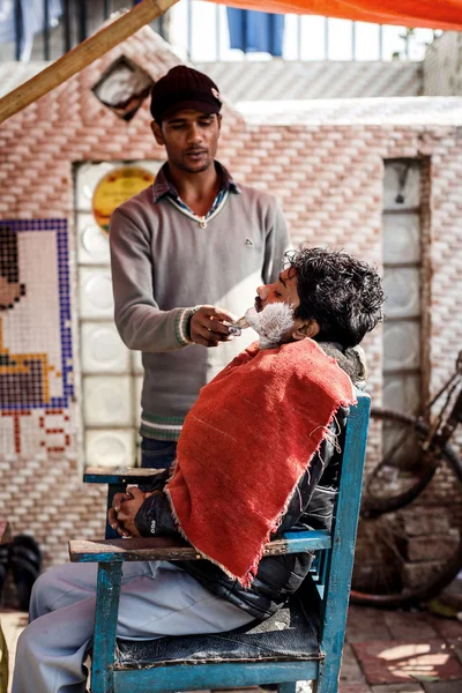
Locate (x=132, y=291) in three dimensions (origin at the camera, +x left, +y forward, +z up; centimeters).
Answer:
(33, 259, 18)

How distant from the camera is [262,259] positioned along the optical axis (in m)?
2.83

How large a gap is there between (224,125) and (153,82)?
40 cm

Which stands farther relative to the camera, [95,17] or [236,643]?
[95,17]

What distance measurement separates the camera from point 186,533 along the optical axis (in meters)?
1.81

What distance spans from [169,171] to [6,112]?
82cm

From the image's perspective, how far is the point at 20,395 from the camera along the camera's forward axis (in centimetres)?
386

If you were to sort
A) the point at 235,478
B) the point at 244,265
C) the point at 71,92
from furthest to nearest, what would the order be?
the point at 71,92, the point at 244,265, the point at 235,478

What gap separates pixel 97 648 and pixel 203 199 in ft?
5.24

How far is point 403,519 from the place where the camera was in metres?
3.95

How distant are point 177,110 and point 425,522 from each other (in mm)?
2461

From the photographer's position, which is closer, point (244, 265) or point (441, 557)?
point (244, 265)

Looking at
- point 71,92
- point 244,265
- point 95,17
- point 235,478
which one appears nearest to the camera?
point 235,478

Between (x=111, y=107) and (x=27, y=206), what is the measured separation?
0.64 m

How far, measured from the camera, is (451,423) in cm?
374

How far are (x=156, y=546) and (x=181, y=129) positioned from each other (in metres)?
1.48

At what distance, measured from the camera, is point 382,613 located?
376 centimetres

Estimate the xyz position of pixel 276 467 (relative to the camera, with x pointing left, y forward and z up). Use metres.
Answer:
(-0.11, 1.77, -0.28)

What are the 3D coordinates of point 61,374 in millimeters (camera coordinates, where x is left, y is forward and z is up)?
(852, 3879, -142)

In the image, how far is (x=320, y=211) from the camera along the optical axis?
3.92 m

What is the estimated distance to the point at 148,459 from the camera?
2721mm

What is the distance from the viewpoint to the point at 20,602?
12.4ft

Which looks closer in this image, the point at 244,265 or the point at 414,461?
the point at 244,265
